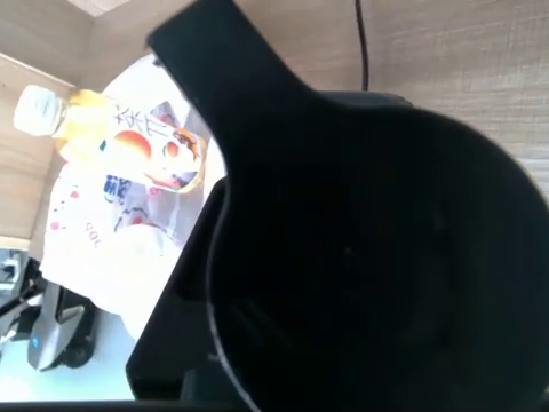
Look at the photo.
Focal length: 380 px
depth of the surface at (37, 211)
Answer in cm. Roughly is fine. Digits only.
69

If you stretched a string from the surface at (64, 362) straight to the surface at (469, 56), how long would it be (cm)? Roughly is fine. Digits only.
190

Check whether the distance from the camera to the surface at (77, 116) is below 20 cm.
nope

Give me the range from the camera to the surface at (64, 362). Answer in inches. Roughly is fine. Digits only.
64

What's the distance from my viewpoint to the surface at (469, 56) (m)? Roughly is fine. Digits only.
0.28

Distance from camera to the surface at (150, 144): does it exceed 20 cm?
yep

